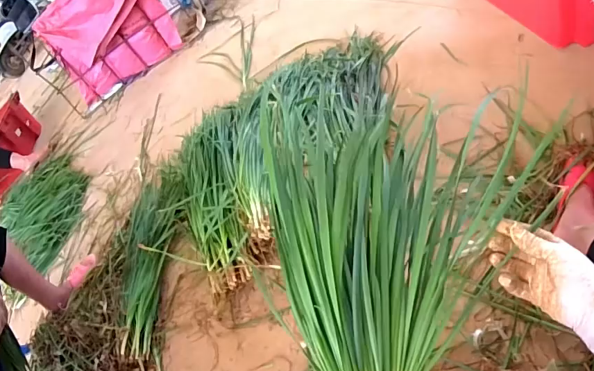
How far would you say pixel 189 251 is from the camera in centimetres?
106.5

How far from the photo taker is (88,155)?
169.7 centimetres

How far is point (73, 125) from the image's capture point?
6.321 feet

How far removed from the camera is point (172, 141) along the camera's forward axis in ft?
4.53

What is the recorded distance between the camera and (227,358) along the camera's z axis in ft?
2.87

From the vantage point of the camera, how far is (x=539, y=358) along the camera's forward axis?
22.80 inches

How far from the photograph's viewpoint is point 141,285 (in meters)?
1.04

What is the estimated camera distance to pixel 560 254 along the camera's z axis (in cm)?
33.8
